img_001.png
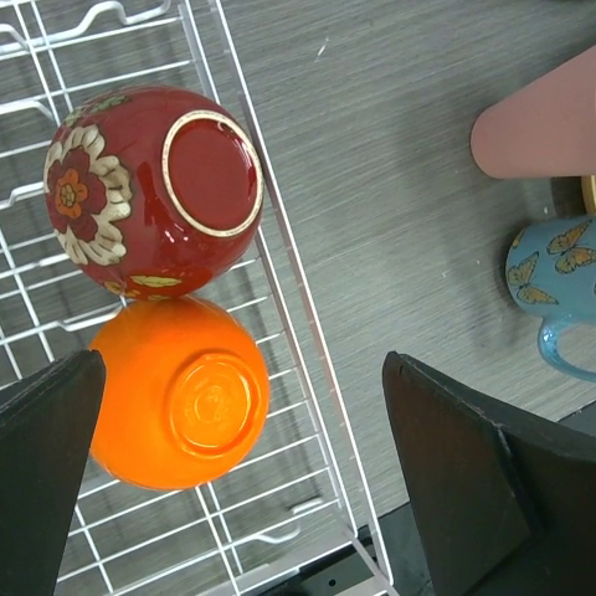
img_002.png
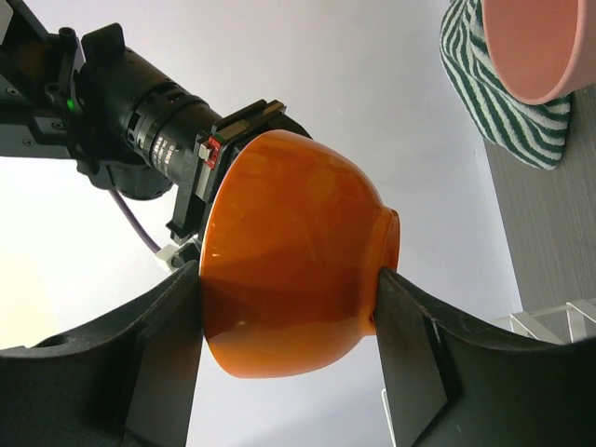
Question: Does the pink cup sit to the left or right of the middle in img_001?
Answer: right

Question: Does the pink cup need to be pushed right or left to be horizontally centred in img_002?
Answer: left

